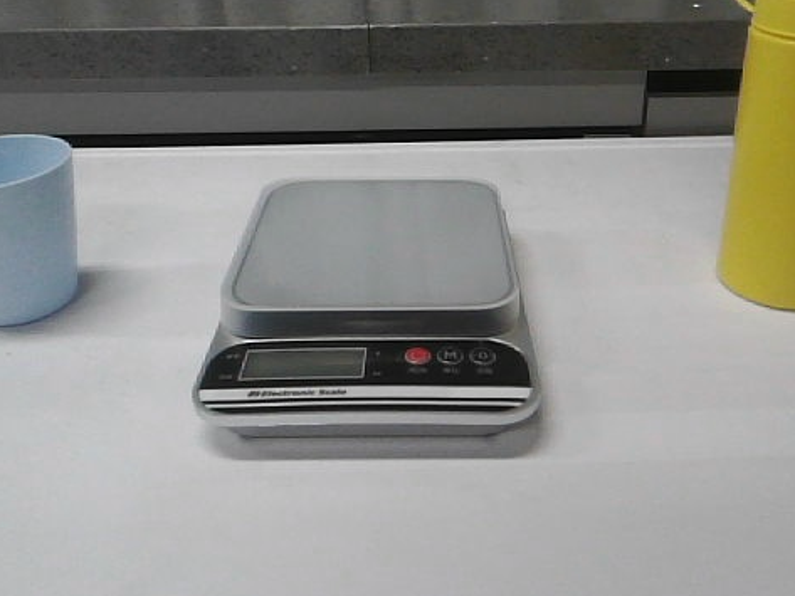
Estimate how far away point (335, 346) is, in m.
0.376
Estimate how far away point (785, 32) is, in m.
0.390
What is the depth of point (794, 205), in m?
0.413
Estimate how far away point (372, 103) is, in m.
0.668
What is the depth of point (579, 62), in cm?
63.3
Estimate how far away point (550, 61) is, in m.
0.633
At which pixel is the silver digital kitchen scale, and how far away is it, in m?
(352, 308), 0.378 m
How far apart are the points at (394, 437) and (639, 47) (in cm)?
39.5
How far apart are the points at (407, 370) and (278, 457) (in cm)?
6.4
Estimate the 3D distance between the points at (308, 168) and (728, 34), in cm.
33.4
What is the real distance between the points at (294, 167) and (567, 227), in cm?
21.6
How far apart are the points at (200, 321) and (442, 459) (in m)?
0.160
